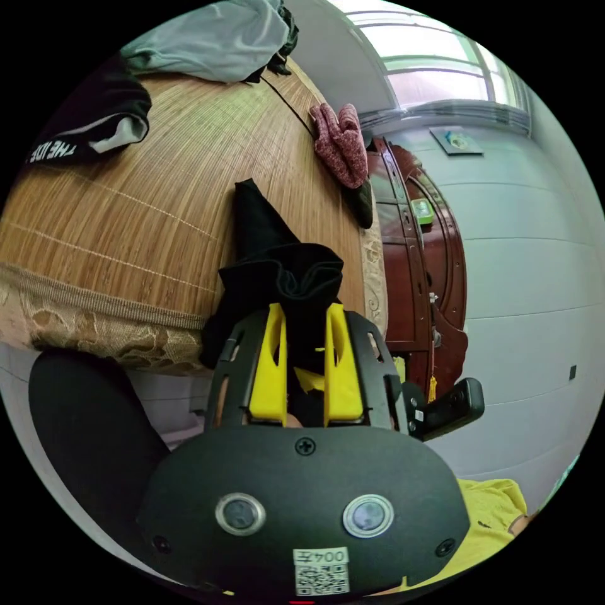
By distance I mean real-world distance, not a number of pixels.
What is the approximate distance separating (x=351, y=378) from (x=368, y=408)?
0.016 meters

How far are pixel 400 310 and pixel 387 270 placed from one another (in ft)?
0.817

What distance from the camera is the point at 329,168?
601 mm

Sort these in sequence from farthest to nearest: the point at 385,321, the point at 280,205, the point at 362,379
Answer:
the point at 385,321, the point at 280,205, the point at 362,379

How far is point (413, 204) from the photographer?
3.600 feet

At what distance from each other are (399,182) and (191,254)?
1.624 meters

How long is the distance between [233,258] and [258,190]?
12.1 centimetres

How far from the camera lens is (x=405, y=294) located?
0.940 metres

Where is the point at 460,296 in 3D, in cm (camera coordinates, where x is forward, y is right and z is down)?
(90.5, 104.1, -7.6)

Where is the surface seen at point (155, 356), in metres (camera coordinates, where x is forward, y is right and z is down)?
(0.150, -0.164, 0.053)

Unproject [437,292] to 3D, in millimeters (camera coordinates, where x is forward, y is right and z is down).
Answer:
(983, 879, -101)

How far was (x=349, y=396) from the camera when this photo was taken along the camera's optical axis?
6.6 centimetres

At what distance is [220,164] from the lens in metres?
0.206

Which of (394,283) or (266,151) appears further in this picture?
(394,283)

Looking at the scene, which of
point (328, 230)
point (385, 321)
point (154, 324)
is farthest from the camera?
point (385, 321)

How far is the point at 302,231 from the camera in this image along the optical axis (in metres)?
0.399

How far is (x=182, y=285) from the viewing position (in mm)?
167

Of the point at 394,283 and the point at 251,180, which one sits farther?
the point at 394,283

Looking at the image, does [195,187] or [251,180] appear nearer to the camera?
[195,187]

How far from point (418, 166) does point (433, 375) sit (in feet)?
6.107

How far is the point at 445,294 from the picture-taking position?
37.65 inches

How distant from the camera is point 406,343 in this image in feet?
2.908

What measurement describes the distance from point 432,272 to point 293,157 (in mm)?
1112
